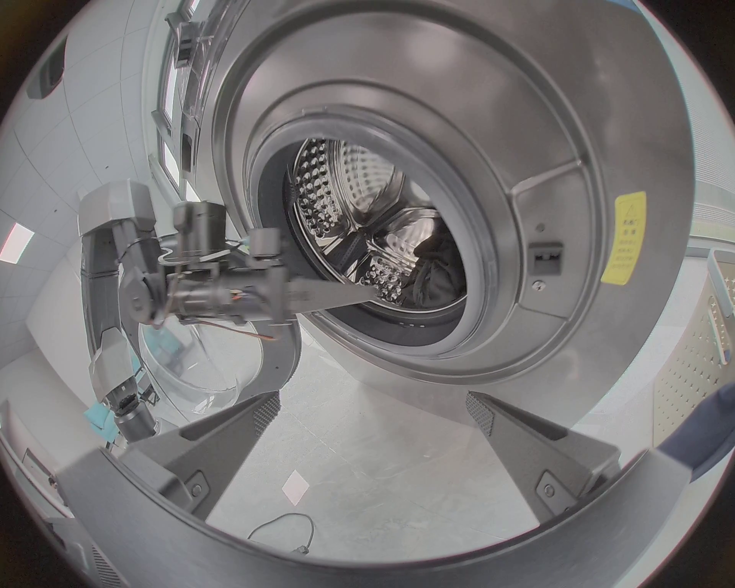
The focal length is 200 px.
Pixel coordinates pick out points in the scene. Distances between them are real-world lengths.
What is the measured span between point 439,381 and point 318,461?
0.491m

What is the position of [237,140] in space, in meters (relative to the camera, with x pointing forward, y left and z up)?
(0.159, 0.143, 0.167)

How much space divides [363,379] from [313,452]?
294 millimetres

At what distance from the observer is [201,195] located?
0.291 m

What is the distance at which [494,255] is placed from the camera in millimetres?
116

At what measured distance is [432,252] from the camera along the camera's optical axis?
367 mm

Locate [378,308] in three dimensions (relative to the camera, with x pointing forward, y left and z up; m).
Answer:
(0.371, -0.020, -0.028)

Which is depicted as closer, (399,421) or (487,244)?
(487,244)

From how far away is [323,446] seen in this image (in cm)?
51.4

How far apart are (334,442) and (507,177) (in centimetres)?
69.4

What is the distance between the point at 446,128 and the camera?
8.2 cm

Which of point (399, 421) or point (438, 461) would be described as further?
point (399, 421)

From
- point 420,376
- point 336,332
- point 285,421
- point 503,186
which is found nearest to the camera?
point 503,186

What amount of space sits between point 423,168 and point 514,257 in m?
0.080

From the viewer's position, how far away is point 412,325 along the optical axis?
31.5cm

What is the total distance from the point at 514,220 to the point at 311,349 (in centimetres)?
94.5

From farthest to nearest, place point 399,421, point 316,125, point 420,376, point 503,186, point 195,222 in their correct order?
point 399,421 > point 420,376 > point 195,222 > point 316,125 > point 503,186

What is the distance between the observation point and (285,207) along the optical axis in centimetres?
28.2

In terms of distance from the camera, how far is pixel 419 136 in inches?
3.58

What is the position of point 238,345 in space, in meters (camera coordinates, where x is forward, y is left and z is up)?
(0.347, 0.258, -0.103)

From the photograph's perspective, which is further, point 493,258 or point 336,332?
point 336,332

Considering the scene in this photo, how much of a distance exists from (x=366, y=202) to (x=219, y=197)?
1.148 ft

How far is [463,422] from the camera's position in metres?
0.399
